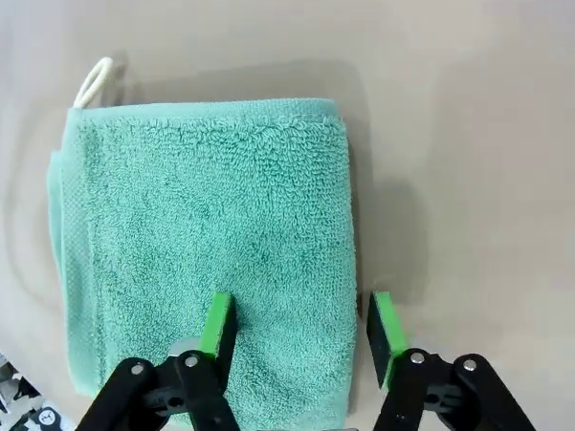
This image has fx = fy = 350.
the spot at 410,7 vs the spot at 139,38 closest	The spot at 410,7.
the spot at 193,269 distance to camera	0.149 meters.
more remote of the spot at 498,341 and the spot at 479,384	The spot at 498,341.
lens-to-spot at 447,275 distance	0.133 meters.
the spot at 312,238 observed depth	0.127 meters.
